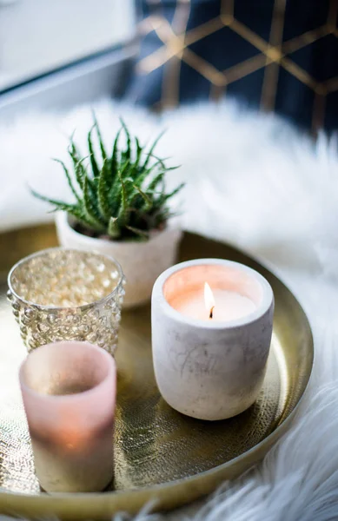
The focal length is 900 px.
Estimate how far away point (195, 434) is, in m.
0.549
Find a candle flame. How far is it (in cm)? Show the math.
Pixel: (208, 300)
Edges: (206, 282), (211, 318)
Size in pixels = sqrt((211 - 206)^2 + (318 - 282)^2) = 36 px
Physical size: about 2.2 cm
Depth = focal length * physical size / size in pixels = 900 * 2.2 / 36 = 55.0 cm
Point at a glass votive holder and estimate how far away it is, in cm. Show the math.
Pixel: (69, 414)
Edges: (66, 341), (76, 491)
Size in pixels = sqrt((76 - 66)^2 + (491 - 341)^2) = 150 px
Physical size: about 8.2 cm
Depth = focal length * physical size / size in pixels = 900 * 8.2 / 150 = 49.2 cm
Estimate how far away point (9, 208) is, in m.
0.768
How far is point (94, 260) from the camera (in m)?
0.615
